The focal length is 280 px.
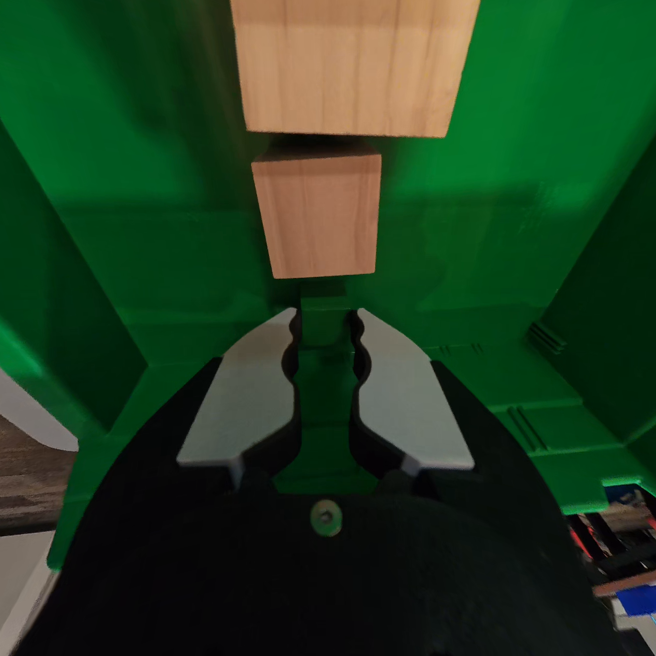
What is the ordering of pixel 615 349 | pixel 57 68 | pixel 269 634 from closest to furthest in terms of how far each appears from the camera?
pixel 269 634 < pixel 57 68 < pixel 615 349

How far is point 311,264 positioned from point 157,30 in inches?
3.47

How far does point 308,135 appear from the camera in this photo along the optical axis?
102 millimetres

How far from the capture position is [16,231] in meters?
0.10

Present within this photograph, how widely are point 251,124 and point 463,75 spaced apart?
0.09 meters

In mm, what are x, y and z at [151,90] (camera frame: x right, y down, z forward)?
(-62, -84, 97)

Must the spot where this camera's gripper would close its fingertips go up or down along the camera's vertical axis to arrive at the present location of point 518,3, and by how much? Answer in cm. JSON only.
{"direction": "up", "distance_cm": 10.2}

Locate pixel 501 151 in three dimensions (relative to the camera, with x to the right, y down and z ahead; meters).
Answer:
(0.075, -0.077, 0.120)

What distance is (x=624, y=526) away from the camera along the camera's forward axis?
3.34 m

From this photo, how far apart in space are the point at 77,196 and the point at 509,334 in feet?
0.83

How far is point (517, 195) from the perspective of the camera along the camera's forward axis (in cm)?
13.2

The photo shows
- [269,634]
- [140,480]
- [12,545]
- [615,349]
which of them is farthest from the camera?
[12,545]

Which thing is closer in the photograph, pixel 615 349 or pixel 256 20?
pixel 256 20

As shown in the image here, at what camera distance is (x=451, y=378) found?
3.49 inches

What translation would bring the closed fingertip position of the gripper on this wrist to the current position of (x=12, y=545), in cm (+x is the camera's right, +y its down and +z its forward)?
(-213.7, 148.2, 172.0)

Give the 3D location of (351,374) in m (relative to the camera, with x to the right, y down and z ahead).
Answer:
(0.015, 0.029, 0.175)

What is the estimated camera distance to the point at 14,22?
0.278ft

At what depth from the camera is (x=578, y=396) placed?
16.4 cm

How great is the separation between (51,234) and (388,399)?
15.2 cm

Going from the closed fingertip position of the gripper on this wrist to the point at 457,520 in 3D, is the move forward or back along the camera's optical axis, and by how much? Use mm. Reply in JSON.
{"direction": "back", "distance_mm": 95}

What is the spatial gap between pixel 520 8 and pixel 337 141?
74 millimetres

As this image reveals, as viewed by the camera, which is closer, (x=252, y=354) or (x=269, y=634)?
(x=269, y=634)

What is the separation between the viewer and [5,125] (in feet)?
0.33

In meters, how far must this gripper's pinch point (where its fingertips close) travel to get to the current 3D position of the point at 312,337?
0.01

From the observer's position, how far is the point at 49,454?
144.9 centimetres

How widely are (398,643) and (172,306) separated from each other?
0.528 ft

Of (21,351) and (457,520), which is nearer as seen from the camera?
(457,520)
